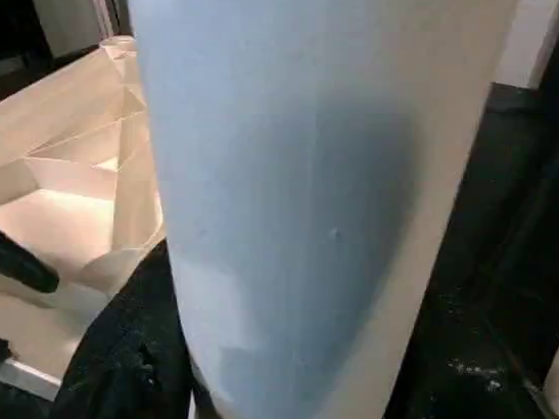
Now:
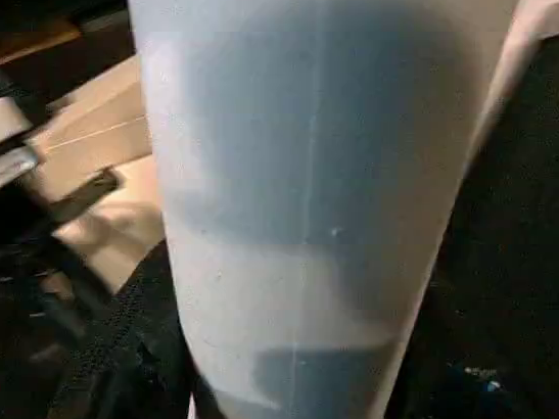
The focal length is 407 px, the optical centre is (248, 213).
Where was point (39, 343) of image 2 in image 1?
out of view
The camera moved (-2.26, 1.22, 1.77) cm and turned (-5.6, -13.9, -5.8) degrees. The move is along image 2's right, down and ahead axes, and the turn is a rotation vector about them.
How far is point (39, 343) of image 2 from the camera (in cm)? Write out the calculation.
Same point in image 1: out of view, so can't triangulate
Depth ≈ 21.7 cm
